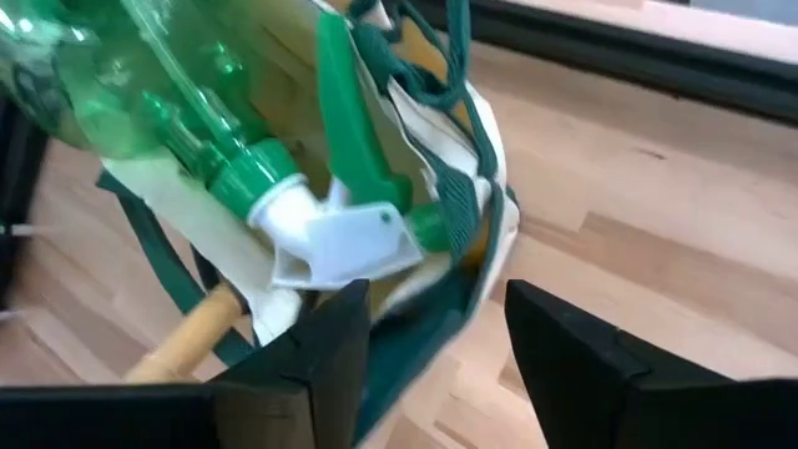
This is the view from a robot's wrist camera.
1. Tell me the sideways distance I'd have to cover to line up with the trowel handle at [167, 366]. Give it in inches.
Left by 4.1 inches
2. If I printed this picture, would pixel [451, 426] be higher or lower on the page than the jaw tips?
Lower
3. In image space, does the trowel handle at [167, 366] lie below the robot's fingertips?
Yes
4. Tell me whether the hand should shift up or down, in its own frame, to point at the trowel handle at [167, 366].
Down
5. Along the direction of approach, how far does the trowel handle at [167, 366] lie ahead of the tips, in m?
0.030 metres
